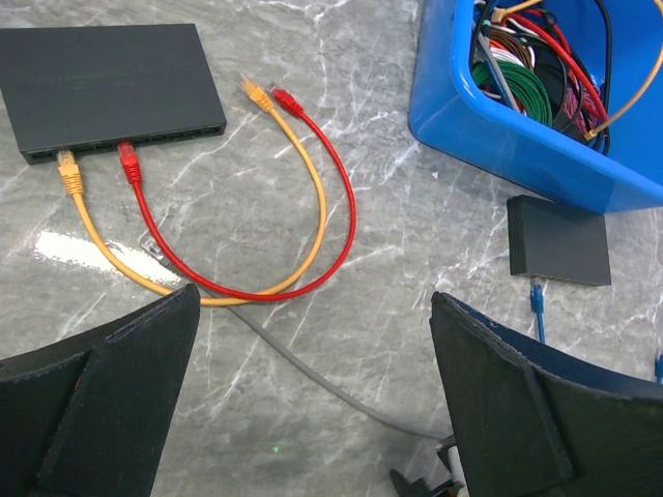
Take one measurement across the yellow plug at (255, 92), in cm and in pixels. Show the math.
True size ≈ 4.2 cm
Endpoints: (241, 78), (272, 109)
Apparent size = √((272 − 241)² + (109 − 78)²) = 44 px
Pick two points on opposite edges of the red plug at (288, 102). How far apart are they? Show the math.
True size ≈ 4.0 cm
Endpoints: (273, 87), (302, 116)
Apparent size = √((302 − 273)² + (116 − 87)²) = 41 px
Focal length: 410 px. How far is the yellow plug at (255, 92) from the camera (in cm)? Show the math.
Depth = focal length × true size / apparent size = 410 × 4.2 / 44 = 39.1 cm
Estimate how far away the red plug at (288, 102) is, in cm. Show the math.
Depth = focal length × true size / apparent size = 410 × 4.0 / 41 = 40.0 cm
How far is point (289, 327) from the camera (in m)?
0.378
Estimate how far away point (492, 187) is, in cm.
51.6
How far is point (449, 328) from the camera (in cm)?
12.6
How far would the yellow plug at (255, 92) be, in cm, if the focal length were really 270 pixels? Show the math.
Depth = focal length × true size / apparent size = 270 × 4.2 / 44 = 25.8 cm
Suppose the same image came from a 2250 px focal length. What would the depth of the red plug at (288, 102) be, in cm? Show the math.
Depth = focal length × true size / apparent size = 2250 × 4.0 / 41 = 219.5 cm
